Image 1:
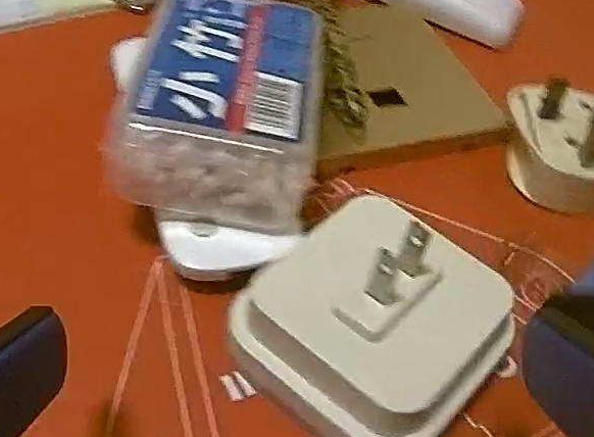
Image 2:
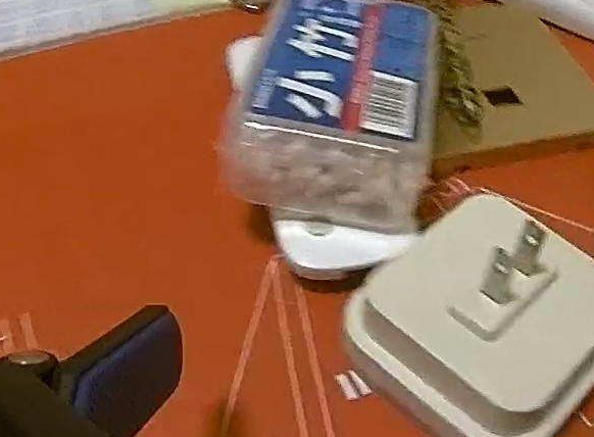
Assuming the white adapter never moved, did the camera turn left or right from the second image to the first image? right
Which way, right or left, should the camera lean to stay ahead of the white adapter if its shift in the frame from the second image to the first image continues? left
